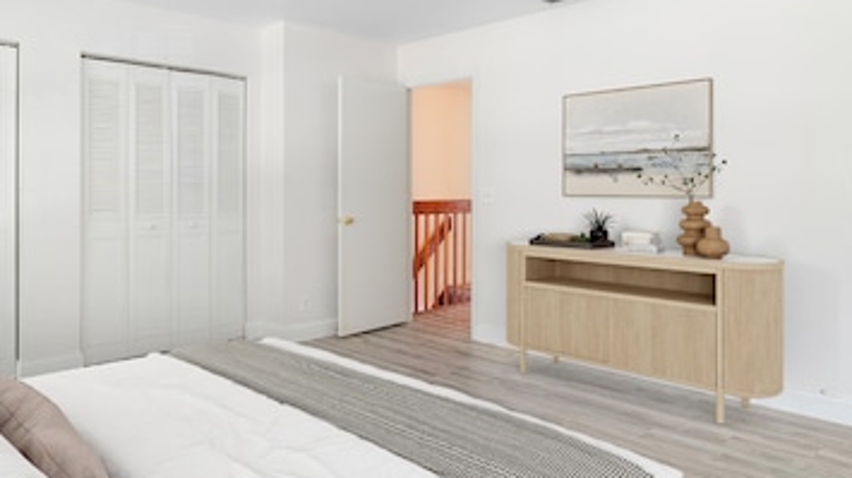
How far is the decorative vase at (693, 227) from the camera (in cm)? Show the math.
Edge pixels: (698, 200), (688, 255)
True span ≈ 31.6 cm
Span in pixels = √((698 - 688)² + (255 - 200)²) = 56 px
Focal length ≈ 680 px
Depth = focal length · true span / span in pixels = 680 · 31.6 / 56 = 383.7 cm
